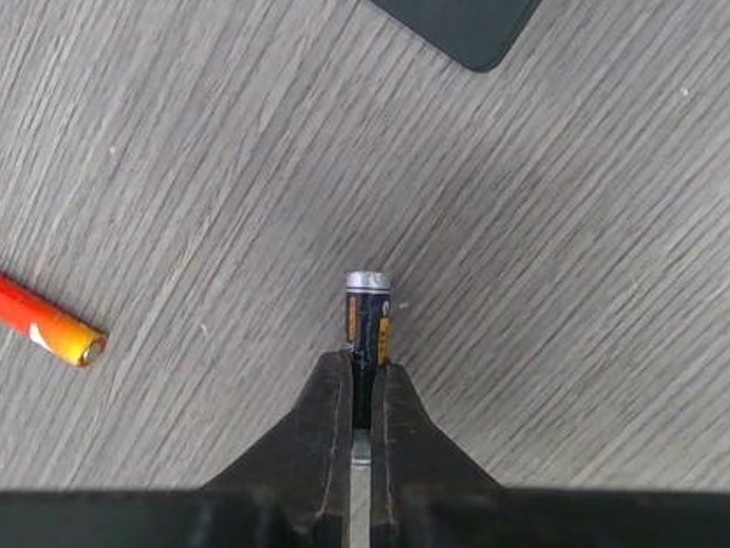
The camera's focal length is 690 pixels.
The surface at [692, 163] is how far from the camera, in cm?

12.7 cm

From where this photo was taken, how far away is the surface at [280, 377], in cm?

16.8 cm

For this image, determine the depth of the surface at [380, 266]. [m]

0.153 m

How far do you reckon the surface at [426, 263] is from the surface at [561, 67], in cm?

4.8 cm

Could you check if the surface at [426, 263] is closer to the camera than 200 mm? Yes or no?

yes

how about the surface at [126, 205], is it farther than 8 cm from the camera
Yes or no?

yes

